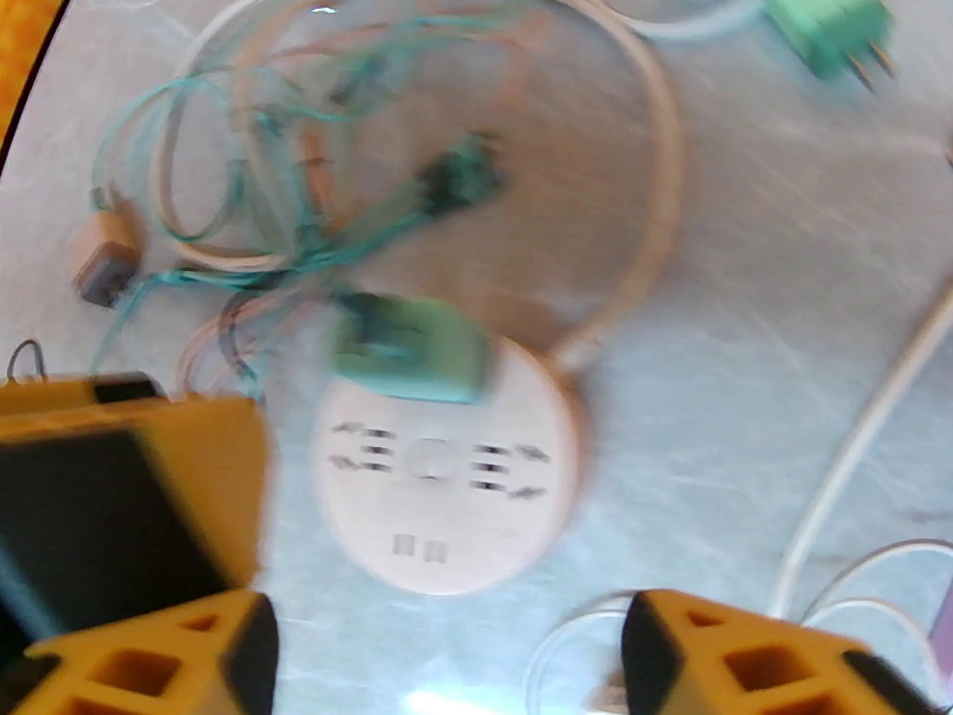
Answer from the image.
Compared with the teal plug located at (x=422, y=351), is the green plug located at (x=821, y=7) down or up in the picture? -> up
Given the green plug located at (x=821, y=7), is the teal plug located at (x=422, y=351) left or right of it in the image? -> left
